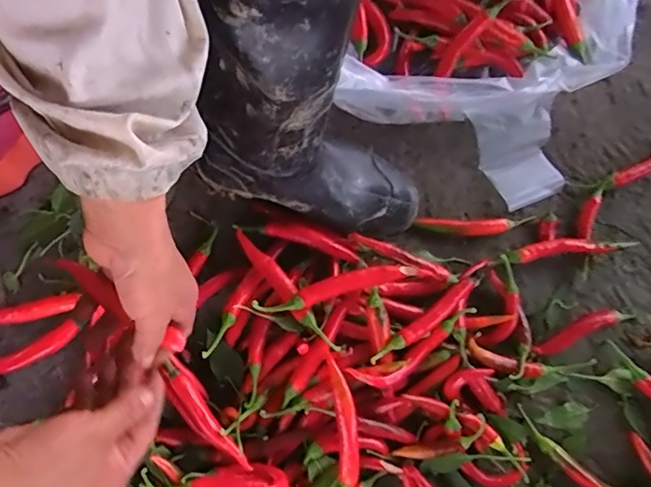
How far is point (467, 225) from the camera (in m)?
0.578
